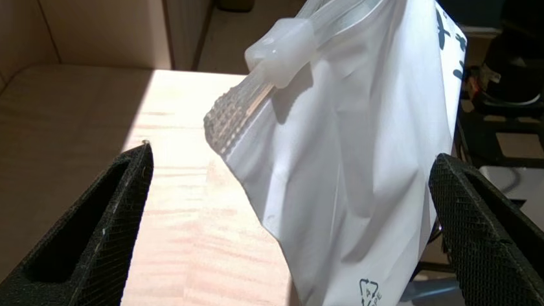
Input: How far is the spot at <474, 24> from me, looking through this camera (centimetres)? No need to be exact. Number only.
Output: 142
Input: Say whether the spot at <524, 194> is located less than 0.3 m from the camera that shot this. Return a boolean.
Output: false
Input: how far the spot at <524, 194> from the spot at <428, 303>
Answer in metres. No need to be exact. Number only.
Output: 0.42
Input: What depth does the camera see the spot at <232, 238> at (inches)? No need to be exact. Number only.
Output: 13
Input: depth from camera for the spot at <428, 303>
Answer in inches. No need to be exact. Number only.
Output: 33
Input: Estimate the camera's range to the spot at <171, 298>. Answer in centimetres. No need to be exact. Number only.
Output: 29
